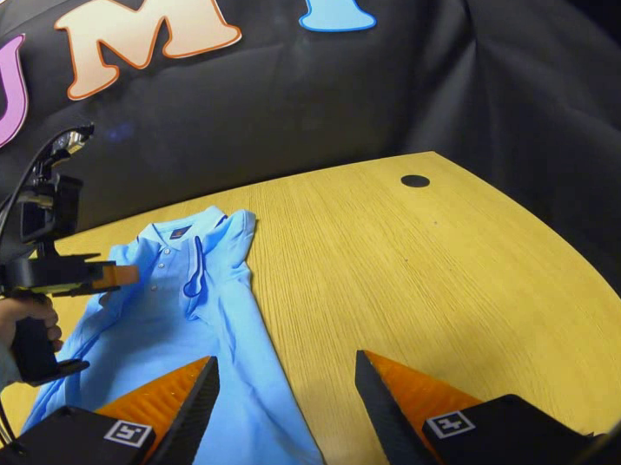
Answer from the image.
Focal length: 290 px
Is it more than 10 centimeters from the camera to the shirt at (x=161, y=330)? (yes/no)
Answer: Yes.
How far away does the spot at (x=396, y=144) sit from the point where this was shot in centimetres? A rough figure will do.
Answer: 62 centimeters.
How far is the spot at (x=393, y=409) from me, looking through this camera in centimetres? A rough figure will do.
Answer: 8 centimeters.
What is the depth value of the spot at (x=135, y=231) in centimetres? A rough figure will do.
Answer: 48 centimeters.
If I drew a straight line from the spot at (x=117, y=378) to the spot at (x=393, y=409), how long would it be in centimetres? A rough figure will do.
Answer: 29 centimeters.
Would the spot at (x=265, y=37) be farther from the viewpoint than the spot at (x=465, y=308)? (yes/no)
Answer: Yes.
